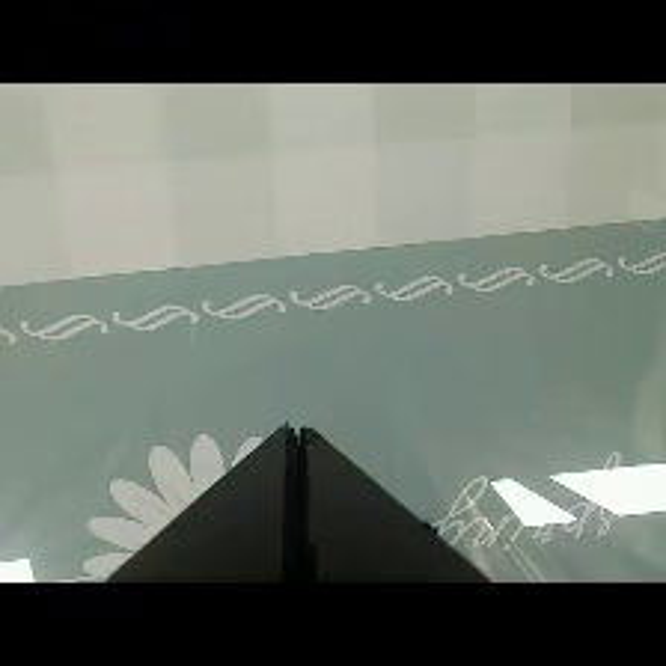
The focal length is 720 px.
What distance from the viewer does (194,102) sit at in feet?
0.851

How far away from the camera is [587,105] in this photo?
0.922 feet

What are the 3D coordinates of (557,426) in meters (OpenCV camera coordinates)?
(0.112, 0.037, 0.324)

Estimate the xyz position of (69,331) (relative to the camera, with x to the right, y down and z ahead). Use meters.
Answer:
(-0.094, -0.005, 0.279)

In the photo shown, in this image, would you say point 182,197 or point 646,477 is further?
point 646,477

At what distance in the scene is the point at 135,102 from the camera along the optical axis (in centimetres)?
25.7

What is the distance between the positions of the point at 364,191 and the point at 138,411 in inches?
5.00

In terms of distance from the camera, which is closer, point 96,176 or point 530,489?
point 96,176

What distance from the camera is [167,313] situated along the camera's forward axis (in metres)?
0.282

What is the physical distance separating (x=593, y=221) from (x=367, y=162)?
100 mm

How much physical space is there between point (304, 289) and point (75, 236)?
90mm

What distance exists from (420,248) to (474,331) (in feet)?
0.145

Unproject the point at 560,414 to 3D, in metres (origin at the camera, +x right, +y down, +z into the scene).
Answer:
(0.113, 0.032, 0.322)

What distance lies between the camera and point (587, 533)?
34.4 cm

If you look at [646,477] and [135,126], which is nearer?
[135,126]

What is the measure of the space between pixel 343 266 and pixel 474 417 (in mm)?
92

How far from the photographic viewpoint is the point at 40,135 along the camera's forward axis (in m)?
0.255

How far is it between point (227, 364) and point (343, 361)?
0.158 ft

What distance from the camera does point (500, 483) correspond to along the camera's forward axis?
0.328m

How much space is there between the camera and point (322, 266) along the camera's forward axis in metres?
0.286

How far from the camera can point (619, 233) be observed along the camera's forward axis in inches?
11.81
